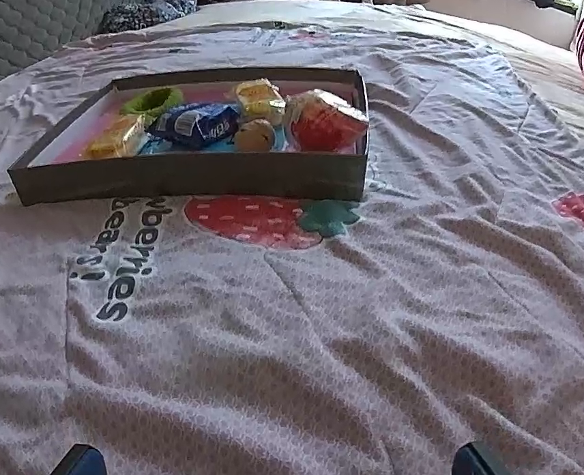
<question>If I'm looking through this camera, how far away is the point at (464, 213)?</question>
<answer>The point at (464, 213) sits about 27.7 centimeters away.</answer>
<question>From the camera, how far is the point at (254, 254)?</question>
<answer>Looks like 24.2 centimeters.</answer>
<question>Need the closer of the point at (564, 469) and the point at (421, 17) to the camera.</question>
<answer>Should be the point at (564, 469).</answer>
